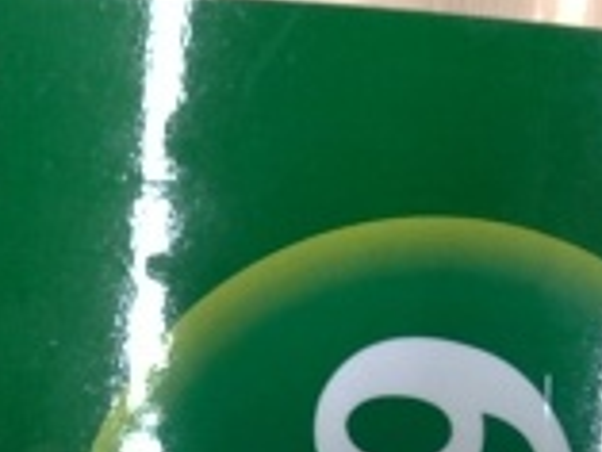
**Question:** How far into the scene is the green box at (442, 419), counting from the camera in inches? Just the number.
**Answer:** 2.6

**Question:** Depth estimate for the surface at (44, 170), please. In inches, please. Just the number.
**Answer:** 2.7

**Question:** Estimate depth: the surface at (569, 59). In inches, please. Just the number.
**Answer:** 2.7

**Question:** How far into the scene is the surface at (262, 189), counting from the camera in inches? Just the number.
**Answer:** 2.7

**Question:** What is the Euclidean distance between the surface at (128, 407) and the green box at (442, 419) in inches? Just the number.
**Answer:** 1.0

**Question:** Is the surface at (128, 407) in excess of 1.1 in from the lens? True or false?
**Answer:** True

**Question:** What is the distance between the camera and the surface at (454, 354) in inches? Just the number.
**Answer:** 2.6

**Question:** If you stretched a string from the surface at (511, 139) straight to the surface at (239, 446), how long would it be in inches? Just the number.
**Answer:** 1.3

